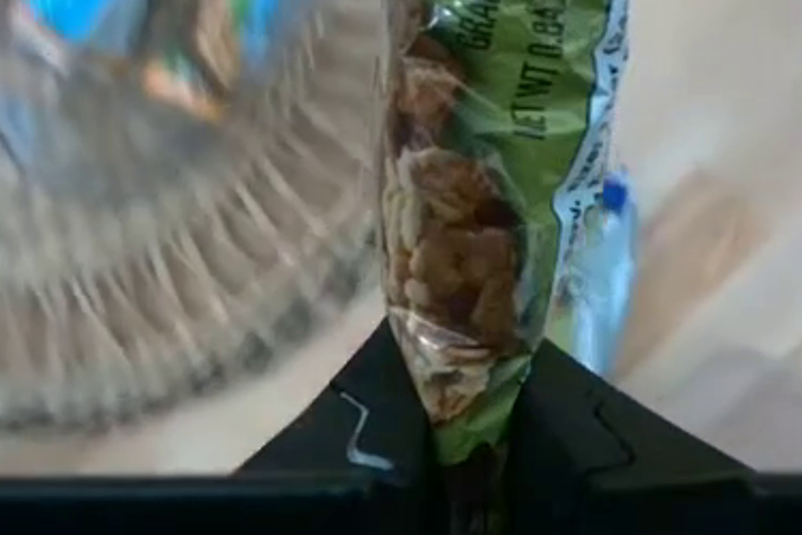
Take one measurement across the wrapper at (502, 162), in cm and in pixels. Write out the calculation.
Real size ~ 2.4 cm
Opposite edges: (385, 158), (609, 166)
Size in the image = sqrt((609 - 385)**2 + (166 - 158)**2) = 224 px
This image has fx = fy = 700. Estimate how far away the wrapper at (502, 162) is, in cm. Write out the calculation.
Depth = focal length * real size / size in the image = 700 * 2.4 / 224 = 7.5 cm
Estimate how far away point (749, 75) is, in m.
0.28
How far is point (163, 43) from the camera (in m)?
0.25
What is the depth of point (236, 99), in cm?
26.7
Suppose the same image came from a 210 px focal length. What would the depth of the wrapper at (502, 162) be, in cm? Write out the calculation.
Depth = focal length * real size / size in the image = 210 * 2.4 / 224 = 2.2 cm
